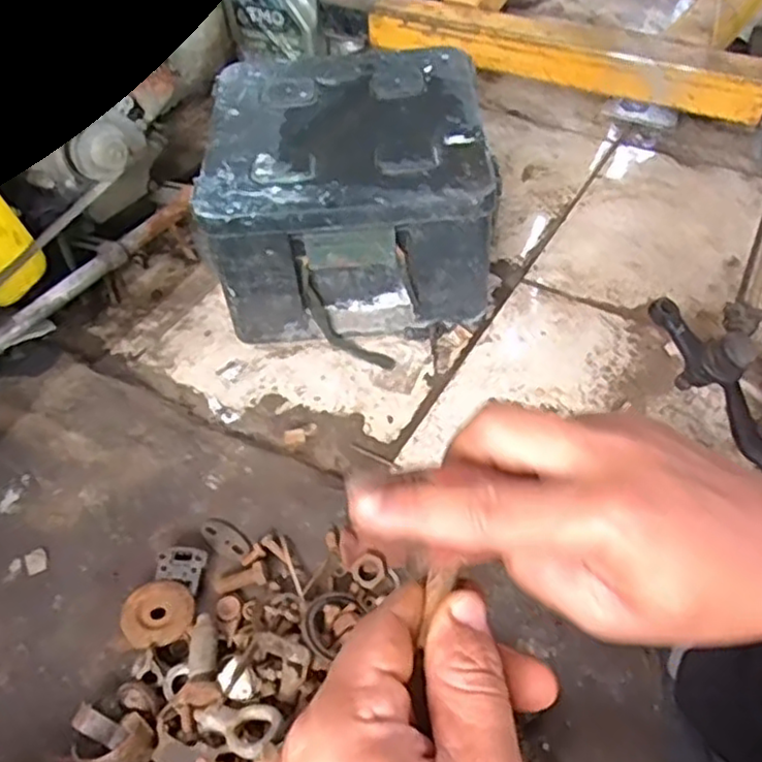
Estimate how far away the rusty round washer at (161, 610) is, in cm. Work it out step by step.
Endpoints: (120, 614), (194, 614)
Actual size ≈ 7.7 cm
Size in the image = 194 − 120 = 74 px
Focal length ≈ 700 px
Depth = focal length × actual size / size in the image = 700 × 7.7 / 74 = 72.8 cm
